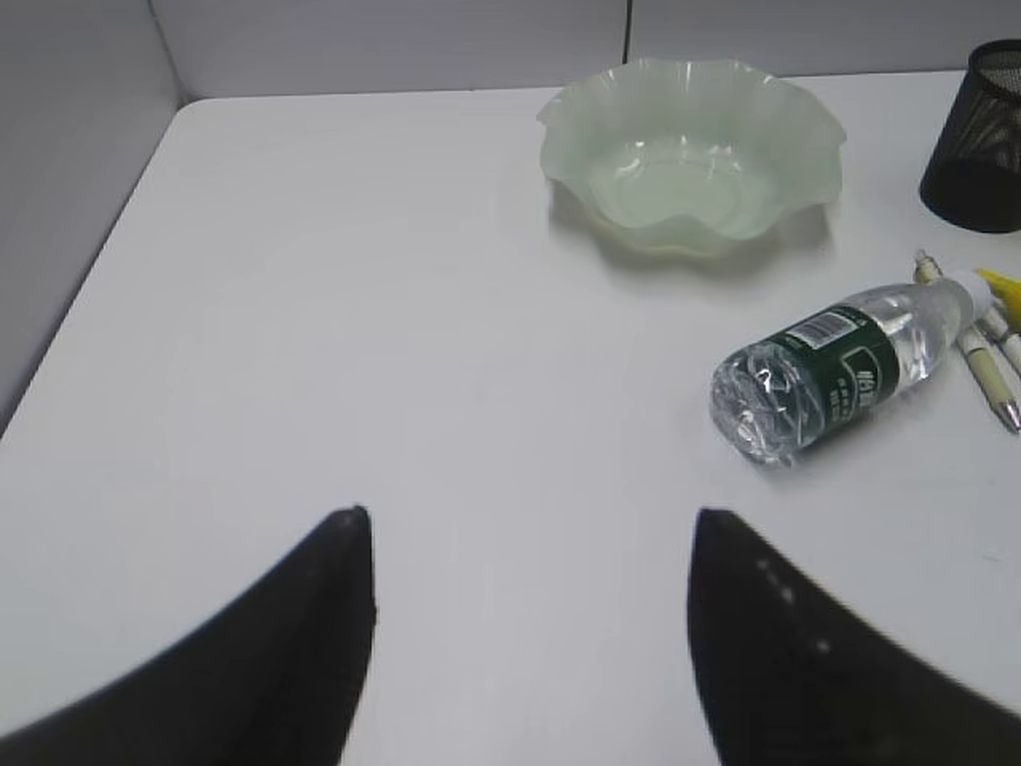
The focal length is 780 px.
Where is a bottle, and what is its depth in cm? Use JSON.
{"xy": [792, 386], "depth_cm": 39.0}
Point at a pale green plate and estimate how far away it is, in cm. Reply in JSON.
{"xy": [686, 155], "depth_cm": 62.0}
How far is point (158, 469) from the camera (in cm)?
43.0
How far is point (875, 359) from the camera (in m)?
0.40
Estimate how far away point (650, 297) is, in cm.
51.5
